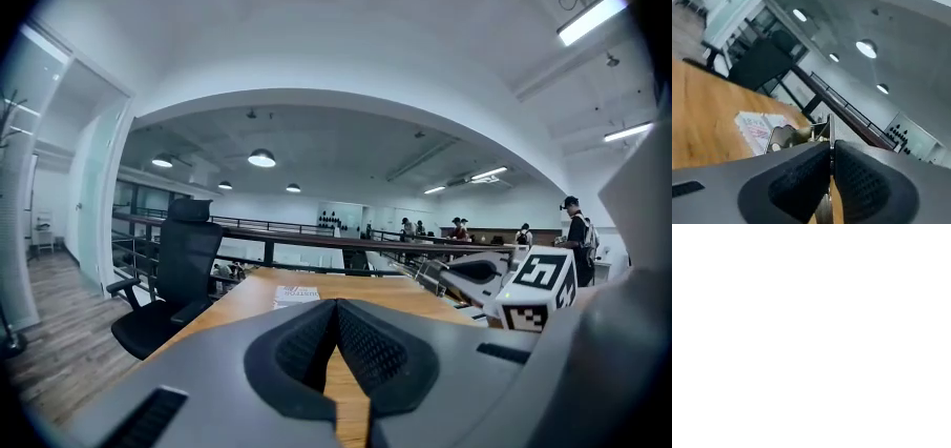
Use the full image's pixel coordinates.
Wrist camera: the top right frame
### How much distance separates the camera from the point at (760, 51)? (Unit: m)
1.300 m or so.

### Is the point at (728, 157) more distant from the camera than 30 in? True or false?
false

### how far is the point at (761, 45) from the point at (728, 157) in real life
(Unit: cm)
It comes to 125.1 cm.

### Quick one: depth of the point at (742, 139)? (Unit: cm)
It's about 45.4 cm away.

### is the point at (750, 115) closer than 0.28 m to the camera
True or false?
false

